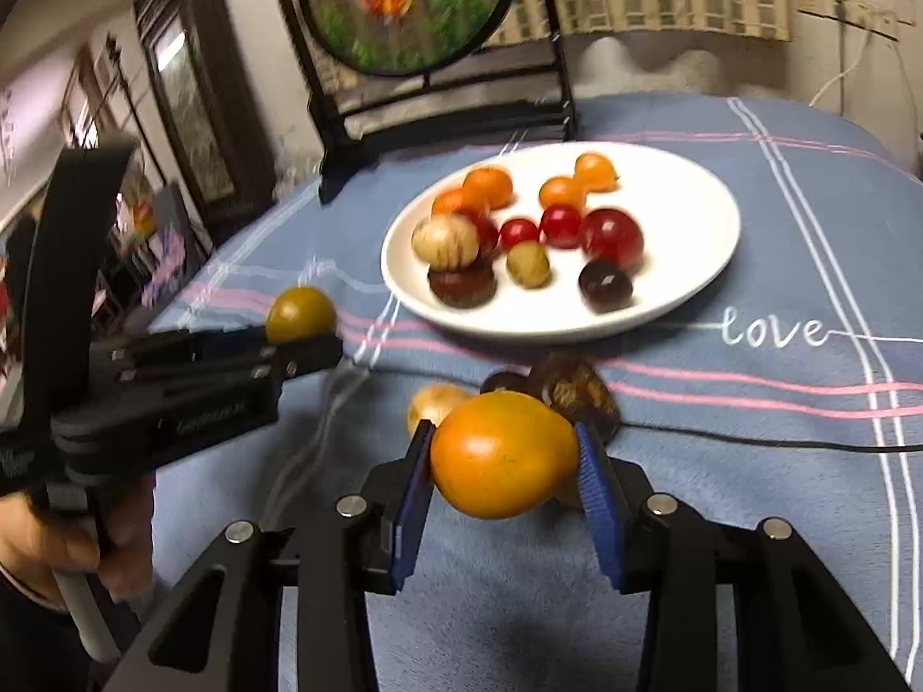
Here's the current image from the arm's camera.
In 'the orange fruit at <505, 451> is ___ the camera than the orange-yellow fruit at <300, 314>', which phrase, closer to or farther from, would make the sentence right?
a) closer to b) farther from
a
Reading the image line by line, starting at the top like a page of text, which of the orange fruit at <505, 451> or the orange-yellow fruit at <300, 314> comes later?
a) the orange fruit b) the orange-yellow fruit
a
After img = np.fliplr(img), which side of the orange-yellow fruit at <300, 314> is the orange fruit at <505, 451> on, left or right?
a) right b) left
b
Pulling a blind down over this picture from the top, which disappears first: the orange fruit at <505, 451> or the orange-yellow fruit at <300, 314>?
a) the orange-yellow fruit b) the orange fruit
a
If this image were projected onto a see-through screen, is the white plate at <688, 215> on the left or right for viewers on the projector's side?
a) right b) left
a
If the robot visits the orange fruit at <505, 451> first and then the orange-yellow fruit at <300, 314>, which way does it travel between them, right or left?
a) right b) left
b
